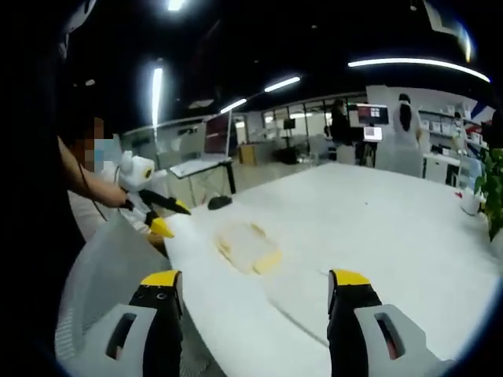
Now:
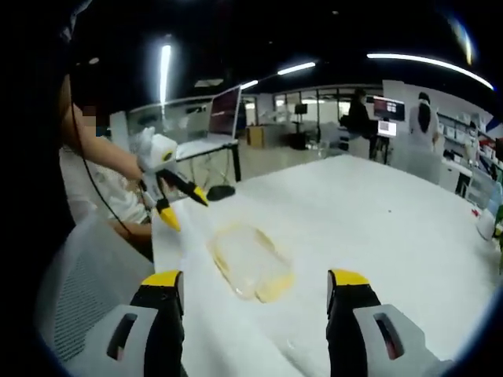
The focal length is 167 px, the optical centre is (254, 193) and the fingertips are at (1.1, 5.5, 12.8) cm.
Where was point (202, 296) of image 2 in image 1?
[211, 285]
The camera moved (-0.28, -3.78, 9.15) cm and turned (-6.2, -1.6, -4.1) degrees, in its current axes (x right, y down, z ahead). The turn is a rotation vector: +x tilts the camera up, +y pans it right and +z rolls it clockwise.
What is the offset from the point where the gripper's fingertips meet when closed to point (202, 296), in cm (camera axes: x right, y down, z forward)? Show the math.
Match in image 1: (211, 285)
Lens distortion: too large to triangulate
Depth ≈ 22.2 cm
Right of the camera ≈ -8.4 cm
Down from the camera ≈ 16.6 cm
Offset = (right, down, depth) - fingertips = (-8.4, 16.6, 22.2) - (1.1, 5.5, 12.8) = (-9.5, 11.1, 9.4) cm
If I closed now, would that point be between the fingertips? no
